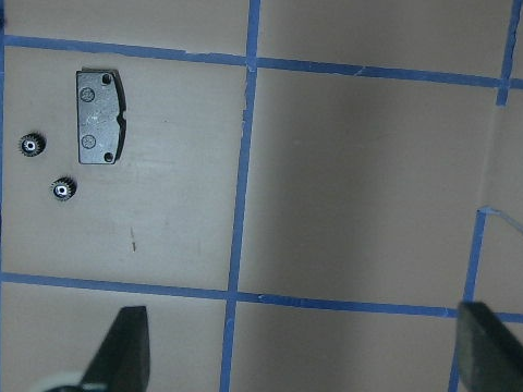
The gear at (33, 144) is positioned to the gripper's left.
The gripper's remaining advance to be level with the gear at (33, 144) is 33cm.
